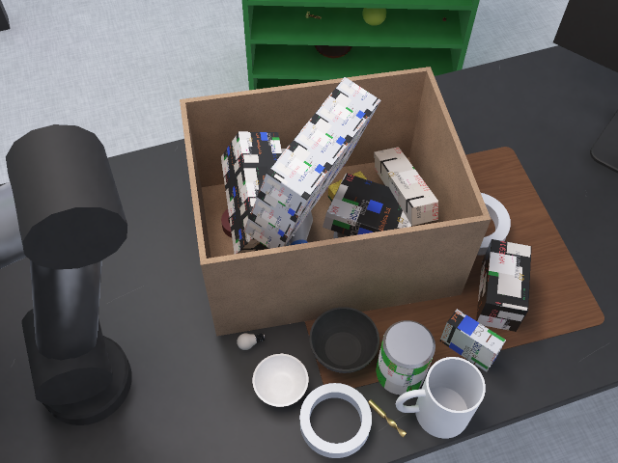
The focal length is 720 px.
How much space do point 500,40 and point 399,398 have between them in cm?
175.3

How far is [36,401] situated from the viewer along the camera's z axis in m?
1.073

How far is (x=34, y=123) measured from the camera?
7.232 feet

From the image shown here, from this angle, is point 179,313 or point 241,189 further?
point 179,313

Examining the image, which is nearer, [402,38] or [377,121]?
[377,121]

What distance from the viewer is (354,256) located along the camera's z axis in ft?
3.300

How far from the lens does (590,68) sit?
146.9 centimetres

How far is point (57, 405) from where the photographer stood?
1.034 m

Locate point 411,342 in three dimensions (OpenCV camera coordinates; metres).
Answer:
(0.144, 0.156, 1.010)

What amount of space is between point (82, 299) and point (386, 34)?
1.435 metres

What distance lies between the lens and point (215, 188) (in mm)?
1286

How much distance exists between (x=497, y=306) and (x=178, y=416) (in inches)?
19.83

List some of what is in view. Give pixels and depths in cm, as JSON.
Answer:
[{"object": "bowl", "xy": [344, 340], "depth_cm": 112.7}, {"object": "box", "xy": [310, 164], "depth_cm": 91.9}, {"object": "mug", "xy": [451, 393], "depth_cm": 108.4}]

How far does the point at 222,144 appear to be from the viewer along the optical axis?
1.201 m

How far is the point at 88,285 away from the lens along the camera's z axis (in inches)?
32.35

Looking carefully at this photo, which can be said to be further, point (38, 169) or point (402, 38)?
point (402, 38)

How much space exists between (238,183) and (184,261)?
20.7cm

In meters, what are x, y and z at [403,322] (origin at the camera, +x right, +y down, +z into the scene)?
(0.134, 0.130, 1.027)
